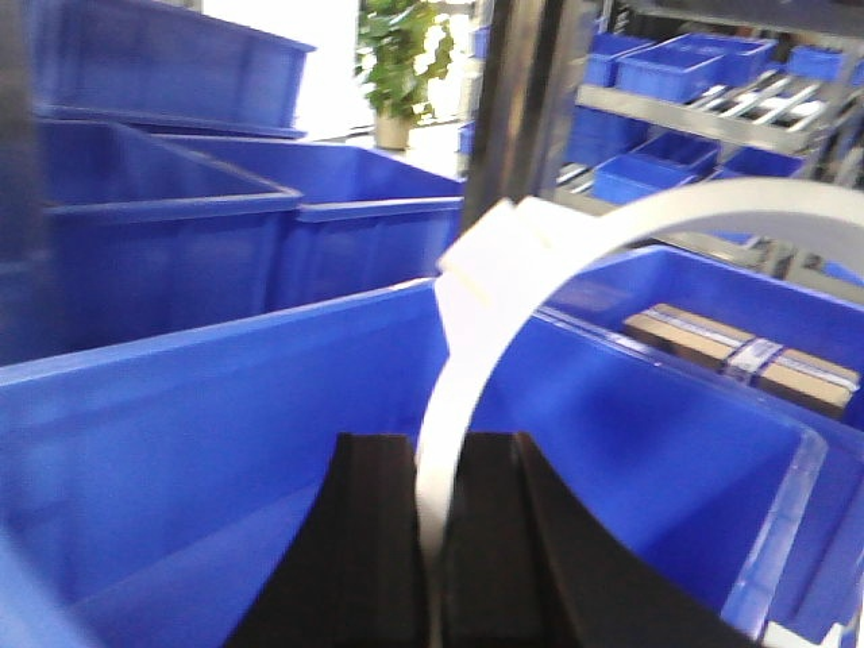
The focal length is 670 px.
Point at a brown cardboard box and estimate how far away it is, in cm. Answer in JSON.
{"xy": [682, 334], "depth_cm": 83.7}
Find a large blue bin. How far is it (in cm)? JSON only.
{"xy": [375, 223], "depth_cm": 81.9}
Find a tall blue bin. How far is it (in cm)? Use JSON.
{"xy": [166, 242], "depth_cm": 62.8}
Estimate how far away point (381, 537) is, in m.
0.085
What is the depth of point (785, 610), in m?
0.500
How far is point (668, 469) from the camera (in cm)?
50.2
